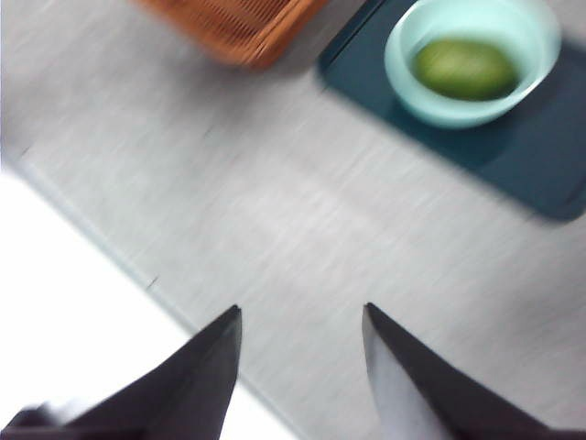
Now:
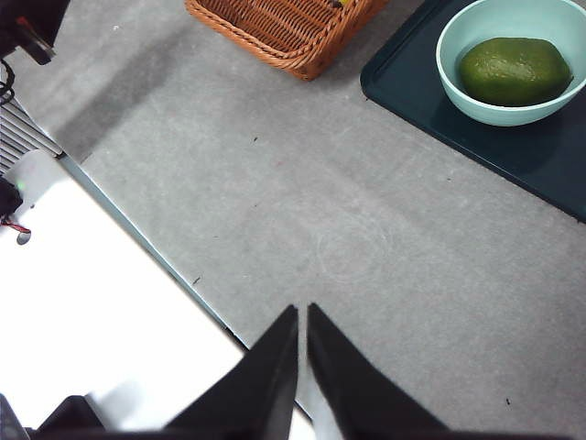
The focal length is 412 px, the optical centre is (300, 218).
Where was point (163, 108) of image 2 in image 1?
[106, 97]
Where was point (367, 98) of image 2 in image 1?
[323, 89]
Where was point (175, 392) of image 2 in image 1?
hidden
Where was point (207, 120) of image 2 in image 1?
[156, 110]
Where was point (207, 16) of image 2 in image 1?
[149, 0]
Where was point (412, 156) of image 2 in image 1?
[371, 150]
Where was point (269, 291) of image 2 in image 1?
[229, 293]
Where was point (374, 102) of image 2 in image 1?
[331, 94]
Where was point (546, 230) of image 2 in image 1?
[499, 224]
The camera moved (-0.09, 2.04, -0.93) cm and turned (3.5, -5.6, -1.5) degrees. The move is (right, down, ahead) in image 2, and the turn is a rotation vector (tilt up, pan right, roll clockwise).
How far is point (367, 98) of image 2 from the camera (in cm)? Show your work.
Match in image 1: (323, 89)
Lens distortion: small
Without the rotation = (323, 89) rotated by (-3.5, 5.6, 1.5) degrees = (366, 116)
Disparity in y = 116 - 98 = 18 px
Pixels from centre = 116 - 218 = -102 px
Depth = (focal length × move down - pixels from centre × move ahead) / disparity = (412 × 2.04 - (-102) × (-0.93)) / 18 = (840.48 - 94.86) / 18 = 745.62 / 18 = 41.4 cm
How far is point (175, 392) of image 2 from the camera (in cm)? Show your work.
Match in image 1: hidden, so can't triangulate
Estimated depth ≈ 35.7 cm
